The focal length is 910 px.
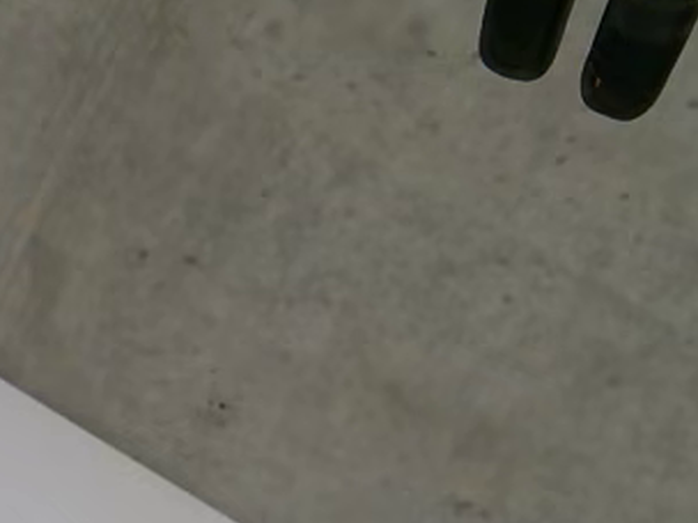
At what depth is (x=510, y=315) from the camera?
0.68 meters

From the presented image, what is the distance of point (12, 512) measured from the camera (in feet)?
1.84

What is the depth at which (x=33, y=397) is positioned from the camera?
2.380 ft

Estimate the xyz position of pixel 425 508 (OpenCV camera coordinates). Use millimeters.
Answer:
(59, 192, 704)

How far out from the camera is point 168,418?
71.7cm

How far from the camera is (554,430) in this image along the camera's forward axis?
68.8 centimetres

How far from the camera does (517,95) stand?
26.30 inches

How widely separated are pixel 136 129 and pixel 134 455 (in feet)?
0.86

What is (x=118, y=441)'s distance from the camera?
0.72m

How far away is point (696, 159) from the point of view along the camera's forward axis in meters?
0.66

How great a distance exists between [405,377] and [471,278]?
0.09 meters

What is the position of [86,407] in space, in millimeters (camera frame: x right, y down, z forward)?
(-216, 120, 723)

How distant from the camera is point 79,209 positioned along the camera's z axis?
2.320 ft

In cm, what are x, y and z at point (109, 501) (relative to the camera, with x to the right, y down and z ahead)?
(-17.5, 17.5, 64.0)

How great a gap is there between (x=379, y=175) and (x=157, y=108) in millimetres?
179

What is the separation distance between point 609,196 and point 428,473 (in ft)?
0.81

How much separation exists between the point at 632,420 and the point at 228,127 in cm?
37.1

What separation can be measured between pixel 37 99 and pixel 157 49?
106mm
